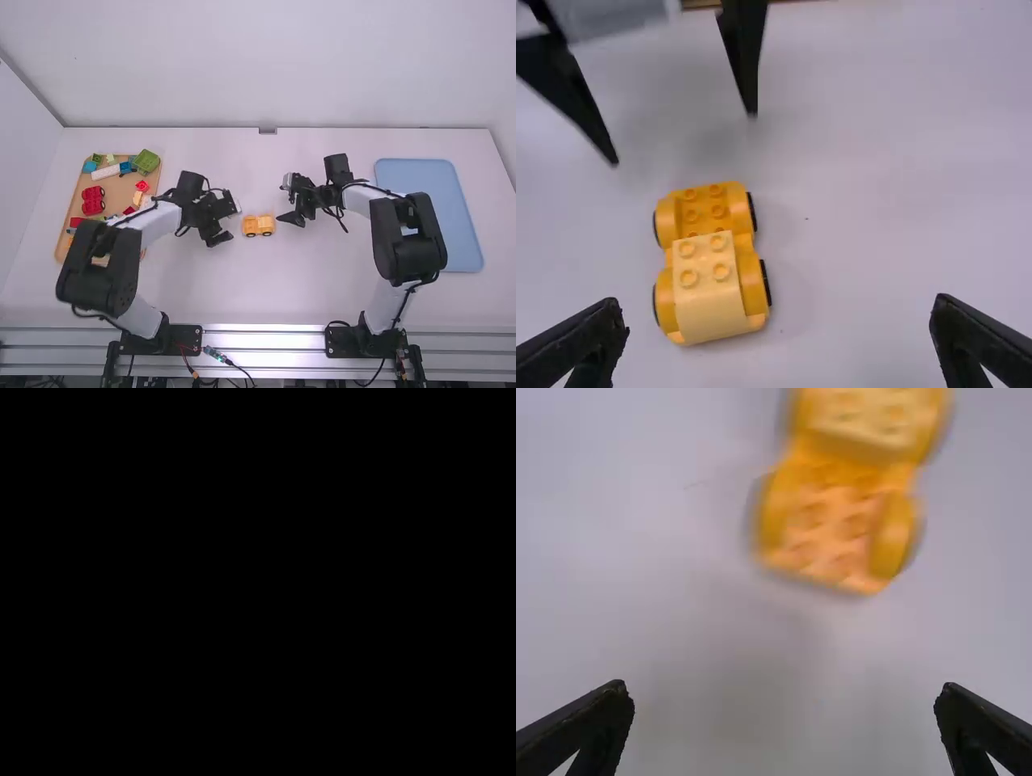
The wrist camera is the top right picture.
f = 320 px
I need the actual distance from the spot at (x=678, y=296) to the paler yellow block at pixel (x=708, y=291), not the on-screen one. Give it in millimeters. 15
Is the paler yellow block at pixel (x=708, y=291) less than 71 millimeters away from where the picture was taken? no
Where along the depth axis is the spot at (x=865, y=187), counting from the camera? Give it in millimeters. 231
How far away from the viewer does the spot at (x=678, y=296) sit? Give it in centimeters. 15.1
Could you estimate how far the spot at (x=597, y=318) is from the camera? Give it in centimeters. 8.2
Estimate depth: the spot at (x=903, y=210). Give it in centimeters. 21.9
